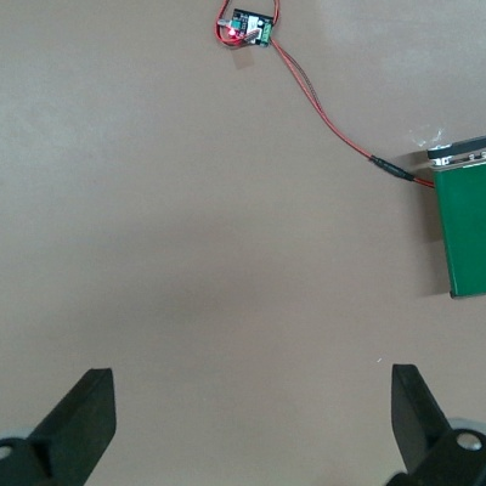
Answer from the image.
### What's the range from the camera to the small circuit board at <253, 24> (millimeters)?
559 mm.

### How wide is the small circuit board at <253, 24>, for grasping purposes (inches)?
1.4 in.

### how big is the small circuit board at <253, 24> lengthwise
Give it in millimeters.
49 mm.

